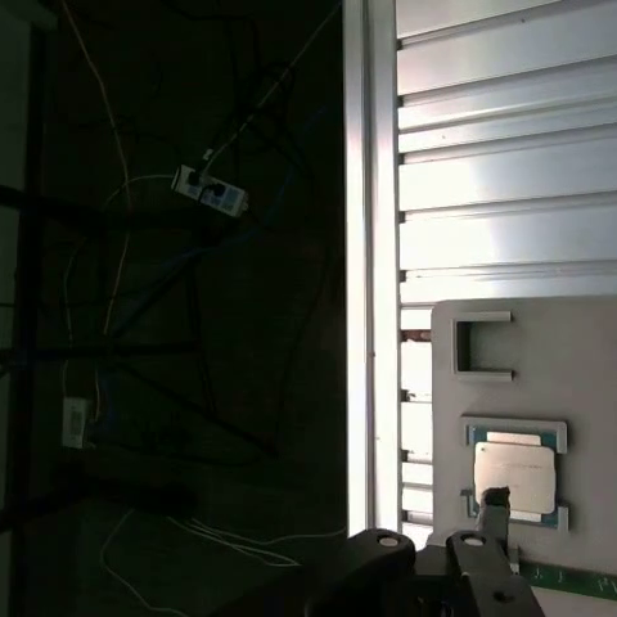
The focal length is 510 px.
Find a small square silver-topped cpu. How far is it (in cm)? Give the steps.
Pixel: (522, 468)
Opposite edges: (512, 510), (517, 443)
Size in pixels = √((517 − 512)² + (510 − 443)²) = 67 px
Real size ≈ 3.3 cm
Distance from the camera = focal length × real size ÷ size in pixels = 510 × 3.3 ÷ 67 = 25.1 cm
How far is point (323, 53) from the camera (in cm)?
112.8
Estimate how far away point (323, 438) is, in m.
1.114
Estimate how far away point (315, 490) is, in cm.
112.0
